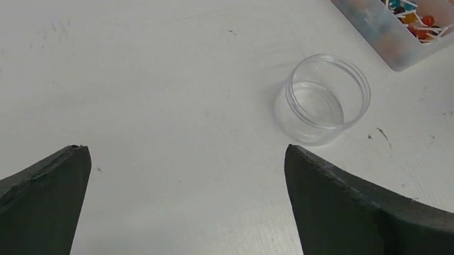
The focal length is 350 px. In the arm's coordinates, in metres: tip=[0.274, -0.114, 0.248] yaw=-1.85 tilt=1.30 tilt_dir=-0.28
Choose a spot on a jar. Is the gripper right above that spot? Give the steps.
Jar: pixel (322, 99)
Spot straight below the gripper: (184, 219)
Offset right in the image ~ 0.160 m
Offset up in the image ~ 0.136 m
Image right, in the arm's axes = (cos(yaw), sin(yaw)) = (cos(-1.85), sin(-1.85)) = (-0.276, -0.961)
Image up, in the arm's axes = (-sin(yaw), cos(yaw)) = (0.961, -0.276)
Move = offset right * image right + offset up * image up = 0.160 * (-0.276, -0.961) + 0.136 * (0.961, -0.276) = (0.087, -0.191) m
Target = tip + move = (0.274, -0.114) + (0.087, -0.191) = (0.361, -0.305) m
Distance to move = sqrt(0.087**2 + (-0.191)**2) = 0.210 m
Lined up (within 0.02 m)? 0.210 >= 0.02, so no
